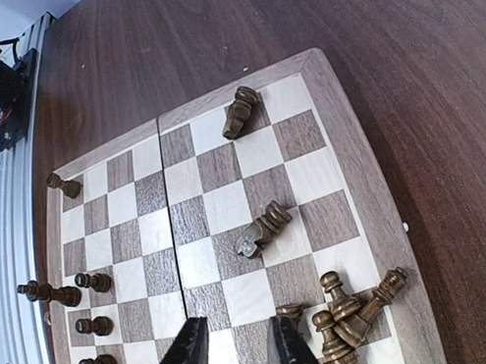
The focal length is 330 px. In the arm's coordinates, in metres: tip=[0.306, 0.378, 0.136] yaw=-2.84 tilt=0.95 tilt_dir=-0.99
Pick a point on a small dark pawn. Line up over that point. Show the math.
Small dark pawn: at (104, 363)
Going straight down, the gripper lands at: (307, 320)
Gap right in the image ≈ -0.138 m
Gap up in the image ≈ -0.035 m
Image right, in the arm's axes = (cos(yaw), sin(yaw)) = (cos(-2.84), sin(-2.84)) = (-0.955, -0.297)
Image up, in the arm's axes = (-sin(yaw), cos(yaw)) = (0.297, -0.955)
Move = gap right * image right + gap up * image up = -0.138 * (-0.955, -0.297) + (-0.035) * (0.297, -0.955) = (0.121, 0.074) m
New position = tip + move = (0.306, 0.378) + (0.121, 0.074) = (0.427, 0.452) m
Distance to move = sqrt(0.121^2 + 0.074^2) = 0.142 m
Lined up before the move (within 0.02 m)? 0.142 >= 0.02, so no
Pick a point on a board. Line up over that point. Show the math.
Board: at (167, 200)
Going straight down, the gripper lands at: (307, 320)
Gap right in the image ≈ -0.089 m
Gap up in the image ≈ 0.087 m
Image right, in the arm's axes = (cos(yaw), sin(yaw)) = (cos(-2.84), sin(-2.84)) = (-0.955, -0.297)
Image up, in the arm's axes = (-sin(yaw), cos(yaw)) = (0.297, -0.955)
Move = gap right * image right + gap up * image up = -0.089 * (-0.955, -0.297) + 0.087 * (0.297, -0.955) = (0.111, -0.057) m
New position = tip + move = (0.306, 0.378) + (0.111, -0.057) = (0.417, 0.321) m
Distance to move = sqrt(0.111^2 + (-0.057)^2) = 0.125 m
Lined up before the move (within 0.02 m)? 0.125 >= 0.02, so no
